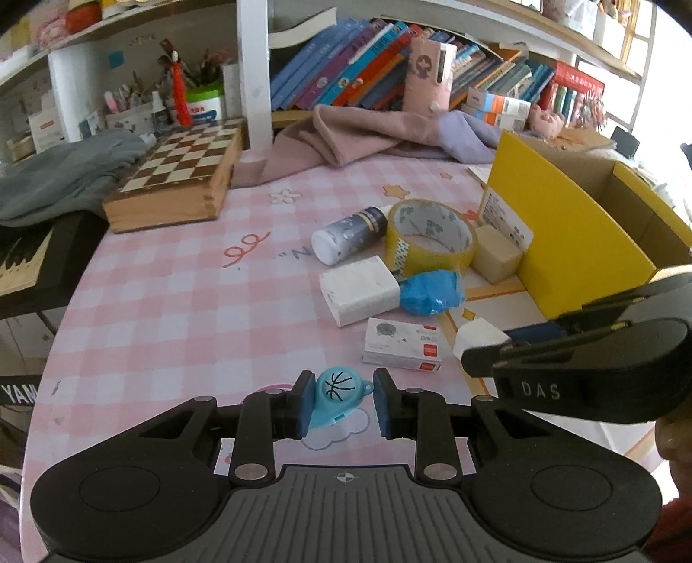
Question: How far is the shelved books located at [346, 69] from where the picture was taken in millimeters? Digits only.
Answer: 494

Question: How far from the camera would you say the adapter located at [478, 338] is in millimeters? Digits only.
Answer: 196

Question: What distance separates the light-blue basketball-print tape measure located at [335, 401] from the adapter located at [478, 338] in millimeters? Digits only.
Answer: 106

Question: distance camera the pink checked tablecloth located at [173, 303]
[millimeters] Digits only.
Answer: 258

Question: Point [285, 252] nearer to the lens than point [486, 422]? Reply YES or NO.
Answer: NO.

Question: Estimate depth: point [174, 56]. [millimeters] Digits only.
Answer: 356

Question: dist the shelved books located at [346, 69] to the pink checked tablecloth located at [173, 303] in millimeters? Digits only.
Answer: 516

